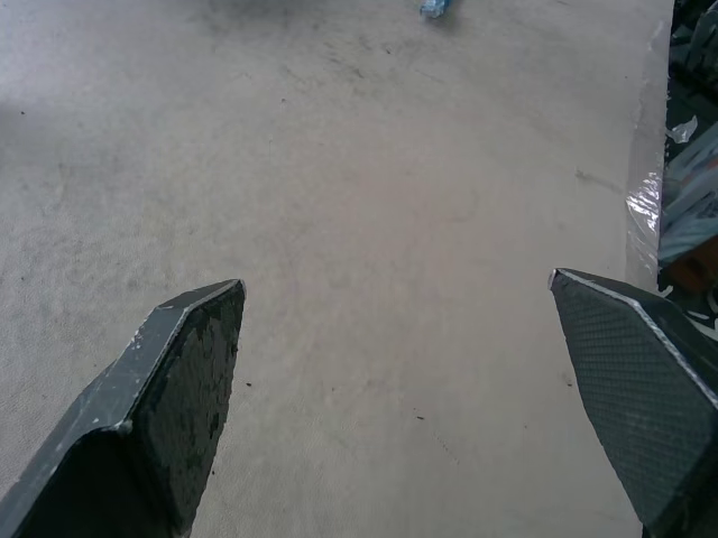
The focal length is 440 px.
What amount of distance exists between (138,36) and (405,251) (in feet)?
0.540

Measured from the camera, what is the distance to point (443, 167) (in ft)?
0.693

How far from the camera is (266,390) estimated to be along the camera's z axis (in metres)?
0.134

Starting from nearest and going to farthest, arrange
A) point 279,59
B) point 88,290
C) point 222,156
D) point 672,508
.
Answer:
1. point 672,508
2. point 88,290
3. point 222,156
4. point 279,59

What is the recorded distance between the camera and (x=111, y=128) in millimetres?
175

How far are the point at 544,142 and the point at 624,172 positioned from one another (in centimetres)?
5.2

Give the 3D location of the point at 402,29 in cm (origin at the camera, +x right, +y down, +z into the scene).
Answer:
(2.7, -15.2, 27.8)

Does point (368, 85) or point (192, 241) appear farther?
point (368, 85)

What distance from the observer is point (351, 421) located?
0.136m

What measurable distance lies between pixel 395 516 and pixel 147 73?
203 millimetres

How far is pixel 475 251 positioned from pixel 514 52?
0.192 m

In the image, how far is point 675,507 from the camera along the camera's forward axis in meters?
0.060

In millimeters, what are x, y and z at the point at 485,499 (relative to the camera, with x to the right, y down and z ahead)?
(38, 69, 132)

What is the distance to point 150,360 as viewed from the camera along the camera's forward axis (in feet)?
0.209

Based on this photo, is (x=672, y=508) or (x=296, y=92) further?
(x=296, y=92)

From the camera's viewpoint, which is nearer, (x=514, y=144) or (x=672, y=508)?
(x=672, y=508)

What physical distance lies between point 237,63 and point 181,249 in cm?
11.2

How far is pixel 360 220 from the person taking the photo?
0.181 m

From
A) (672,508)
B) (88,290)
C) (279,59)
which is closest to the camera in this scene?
(672,508)

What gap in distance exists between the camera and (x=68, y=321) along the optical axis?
0.432 feet

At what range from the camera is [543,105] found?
27.1 centimetres

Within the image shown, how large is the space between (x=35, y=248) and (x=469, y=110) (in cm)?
21.3

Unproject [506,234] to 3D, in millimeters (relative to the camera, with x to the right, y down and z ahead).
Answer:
(65, -16, 197)
